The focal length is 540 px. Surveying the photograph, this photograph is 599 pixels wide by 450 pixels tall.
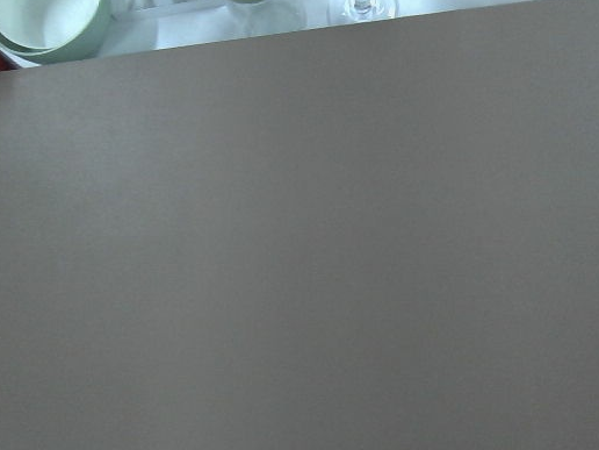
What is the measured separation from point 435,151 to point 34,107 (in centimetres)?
36.1

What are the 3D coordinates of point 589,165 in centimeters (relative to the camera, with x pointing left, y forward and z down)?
(-22.3, 42.0, -4.5)

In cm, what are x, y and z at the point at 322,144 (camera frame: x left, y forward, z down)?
(-1.9, 44.6, -6.6)

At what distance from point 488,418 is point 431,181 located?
17.9 centimetres

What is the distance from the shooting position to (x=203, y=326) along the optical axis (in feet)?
1.348

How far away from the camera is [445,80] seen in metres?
0.456

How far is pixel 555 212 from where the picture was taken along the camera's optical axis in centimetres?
41.3

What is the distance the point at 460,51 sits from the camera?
463 millimetres

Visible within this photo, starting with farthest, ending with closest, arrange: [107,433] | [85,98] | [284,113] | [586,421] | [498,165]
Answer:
1. [85,98]
2. [284,113]
3. [498,165]
4. [107,433]
5. [586,421]

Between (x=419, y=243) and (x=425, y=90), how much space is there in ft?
0.438

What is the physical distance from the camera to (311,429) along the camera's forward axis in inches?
14.84

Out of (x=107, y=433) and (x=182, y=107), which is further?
(x=182, y=107)

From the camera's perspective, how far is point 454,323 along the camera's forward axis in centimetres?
39.4

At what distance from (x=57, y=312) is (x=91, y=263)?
0.047 meters

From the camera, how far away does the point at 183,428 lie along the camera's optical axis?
15.39 inches

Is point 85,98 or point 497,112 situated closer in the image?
point 497,112

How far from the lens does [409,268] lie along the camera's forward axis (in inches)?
16.13

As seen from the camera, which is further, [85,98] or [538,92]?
[85,98]

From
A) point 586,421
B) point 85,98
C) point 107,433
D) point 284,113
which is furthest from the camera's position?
point 85,98

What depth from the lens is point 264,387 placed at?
39.0cm

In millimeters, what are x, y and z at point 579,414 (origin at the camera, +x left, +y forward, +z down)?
(-192, 370, 130)

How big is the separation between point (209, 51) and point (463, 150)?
0.238 m

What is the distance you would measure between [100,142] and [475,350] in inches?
13.84
